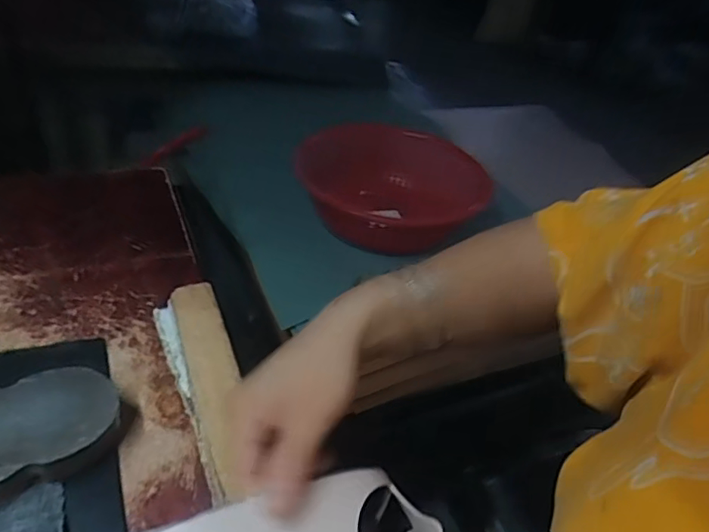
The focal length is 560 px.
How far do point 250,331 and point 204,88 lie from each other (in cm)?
82.6

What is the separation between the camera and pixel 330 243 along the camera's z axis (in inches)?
42.27

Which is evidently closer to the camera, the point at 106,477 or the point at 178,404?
the point at 106,477

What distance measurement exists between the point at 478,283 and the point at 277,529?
7.38 inches

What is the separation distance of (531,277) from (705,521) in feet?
0.660

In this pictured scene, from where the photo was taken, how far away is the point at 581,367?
0.357m

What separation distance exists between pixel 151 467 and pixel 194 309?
5.12 inches

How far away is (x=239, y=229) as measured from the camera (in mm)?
1067

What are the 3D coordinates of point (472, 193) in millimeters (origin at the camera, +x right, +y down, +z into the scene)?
(246, -151, 1166)

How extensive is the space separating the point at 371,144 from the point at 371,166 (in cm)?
4.2

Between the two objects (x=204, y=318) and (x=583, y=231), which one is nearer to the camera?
(x=583, y=231)

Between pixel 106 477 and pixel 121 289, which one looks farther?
pixel 121 289

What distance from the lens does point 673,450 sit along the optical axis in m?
0.190

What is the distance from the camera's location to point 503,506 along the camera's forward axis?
1138 mm

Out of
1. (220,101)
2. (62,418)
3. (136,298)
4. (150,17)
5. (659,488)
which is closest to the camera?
(659,488)

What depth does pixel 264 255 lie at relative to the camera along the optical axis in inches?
41.88

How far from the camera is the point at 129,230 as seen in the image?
21.72 inches

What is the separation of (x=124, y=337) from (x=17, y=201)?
0.225m

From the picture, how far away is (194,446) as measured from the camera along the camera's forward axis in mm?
384

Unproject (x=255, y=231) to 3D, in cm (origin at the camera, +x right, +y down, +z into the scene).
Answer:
(-19.0, -6.6, 106.3)

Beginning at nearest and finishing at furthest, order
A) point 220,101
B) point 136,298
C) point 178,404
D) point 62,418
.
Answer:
point 62,418
point 178,404
point 136,298
point 220,101

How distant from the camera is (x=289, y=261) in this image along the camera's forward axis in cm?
107.3

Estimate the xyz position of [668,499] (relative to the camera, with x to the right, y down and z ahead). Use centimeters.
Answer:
(10.3, 7.7, 18.3)
